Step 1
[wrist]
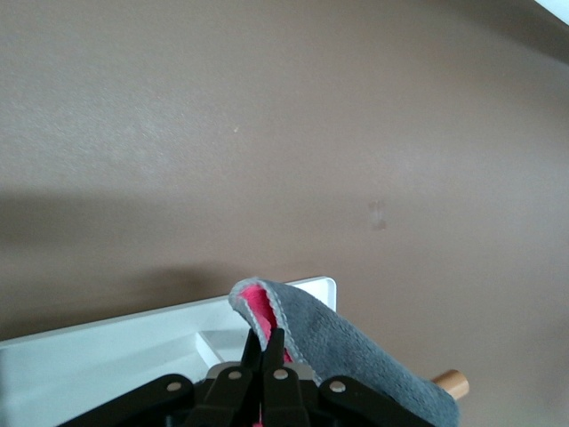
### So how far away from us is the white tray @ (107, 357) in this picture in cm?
About 21.7 cm

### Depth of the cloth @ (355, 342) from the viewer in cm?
About 16.1 cm

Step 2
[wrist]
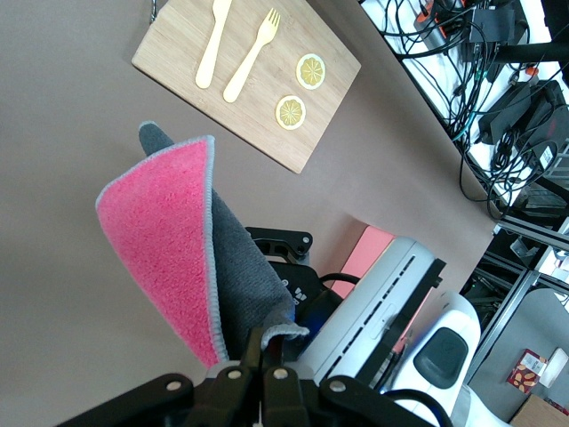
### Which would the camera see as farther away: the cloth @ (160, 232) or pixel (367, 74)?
Pixel (367, 74)

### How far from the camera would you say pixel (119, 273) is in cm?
About 56.6 cm

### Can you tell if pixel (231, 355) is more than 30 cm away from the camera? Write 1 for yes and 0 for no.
0

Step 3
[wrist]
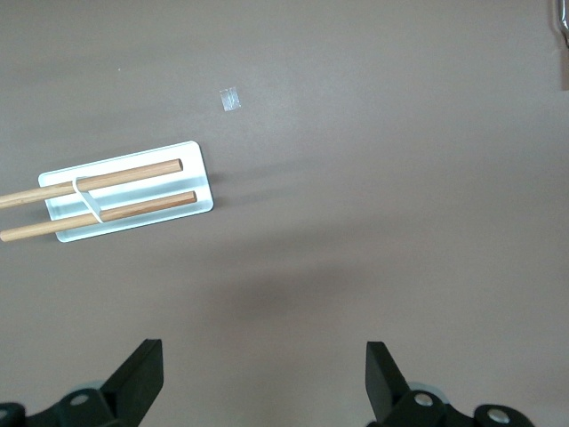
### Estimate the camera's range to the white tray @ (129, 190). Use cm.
About 51.0 cm

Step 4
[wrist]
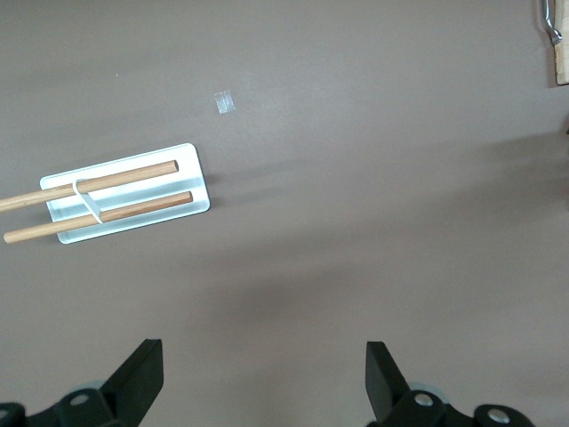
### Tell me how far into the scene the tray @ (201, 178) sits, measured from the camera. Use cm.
About 52.7 cm

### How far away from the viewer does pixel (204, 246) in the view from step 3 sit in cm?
About 53.3 cm

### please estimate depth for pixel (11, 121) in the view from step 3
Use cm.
About 49.4 cm

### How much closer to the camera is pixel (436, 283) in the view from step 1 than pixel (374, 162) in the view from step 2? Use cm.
38.6 cm

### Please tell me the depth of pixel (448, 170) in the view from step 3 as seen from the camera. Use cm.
About 53.1 cm

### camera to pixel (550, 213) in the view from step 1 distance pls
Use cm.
About 54.7 cm

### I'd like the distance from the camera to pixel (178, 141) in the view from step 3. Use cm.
About 50.8 cm

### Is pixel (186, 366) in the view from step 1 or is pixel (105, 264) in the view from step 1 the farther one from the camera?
Pixel (186, 366) in the view from step 1

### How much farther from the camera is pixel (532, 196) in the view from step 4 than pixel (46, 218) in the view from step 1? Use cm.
36.3 cm

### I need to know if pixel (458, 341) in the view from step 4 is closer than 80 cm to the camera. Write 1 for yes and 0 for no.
1

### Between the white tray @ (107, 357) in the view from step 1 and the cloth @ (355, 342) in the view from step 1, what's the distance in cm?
About 15.9 cm

